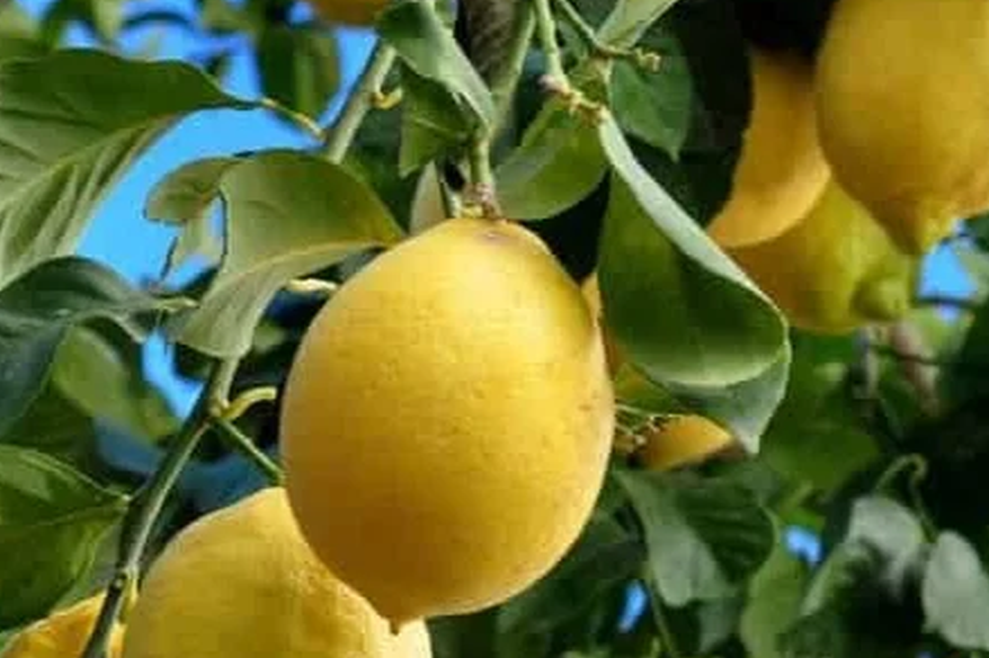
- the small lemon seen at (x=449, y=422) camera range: 0.801 metres
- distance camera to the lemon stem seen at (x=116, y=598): 0.900 metres
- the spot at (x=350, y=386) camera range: 0.804 metres
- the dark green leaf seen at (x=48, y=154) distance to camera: 0.926 metres
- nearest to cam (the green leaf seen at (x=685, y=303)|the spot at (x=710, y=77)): The green leaf seen at (x=685, y=303)
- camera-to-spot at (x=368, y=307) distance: 0.814 metres
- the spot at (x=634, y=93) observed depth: 1.026 metres
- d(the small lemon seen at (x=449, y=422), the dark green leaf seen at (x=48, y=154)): 0.169 metres
